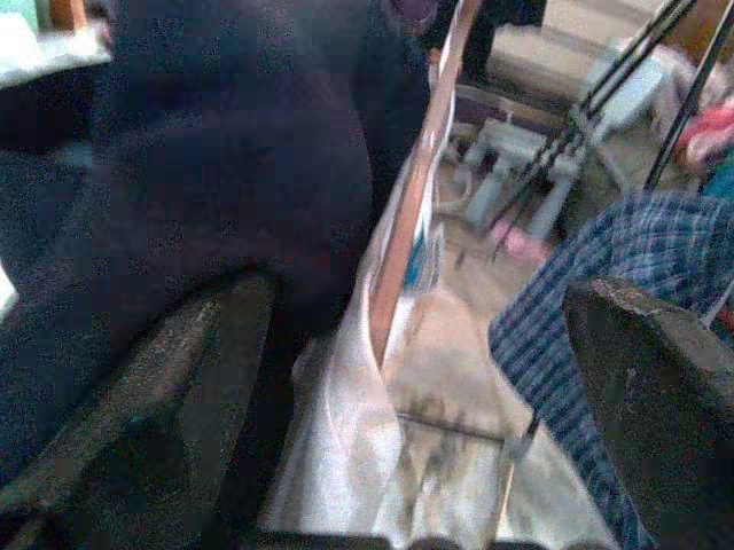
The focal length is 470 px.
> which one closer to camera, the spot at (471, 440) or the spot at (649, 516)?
the spot at (649, 516)
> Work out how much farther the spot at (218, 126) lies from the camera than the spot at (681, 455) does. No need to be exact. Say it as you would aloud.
twenty-one millimetres
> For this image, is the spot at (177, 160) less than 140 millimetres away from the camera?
yes
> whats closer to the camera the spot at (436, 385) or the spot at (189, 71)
the spot at (189, 71)
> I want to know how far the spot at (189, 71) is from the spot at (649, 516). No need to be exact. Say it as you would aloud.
one hundred ten millimetres
